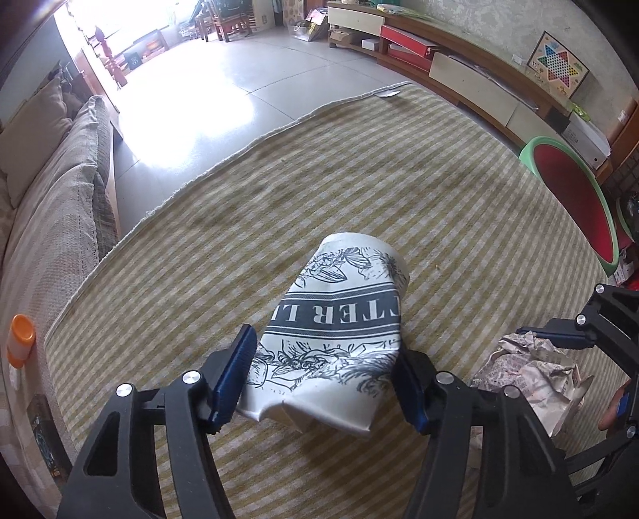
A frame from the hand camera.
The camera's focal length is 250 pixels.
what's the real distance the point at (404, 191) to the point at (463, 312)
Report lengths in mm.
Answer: About 95 millimeters.
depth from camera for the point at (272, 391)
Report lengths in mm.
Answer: 73 millimeters or so.
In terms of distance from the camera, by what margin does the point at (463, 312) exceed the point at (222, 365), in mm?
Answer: My estimate is 56 millimeters.
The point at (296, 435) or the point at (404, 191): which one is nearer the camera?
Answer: The point at (296, 435) is nearer.
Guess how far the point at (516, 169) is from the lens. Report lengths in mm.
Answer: The depth is 177 millimeters.
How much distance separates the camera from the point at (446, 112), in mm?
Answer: Its depth is about 208 millimeters.
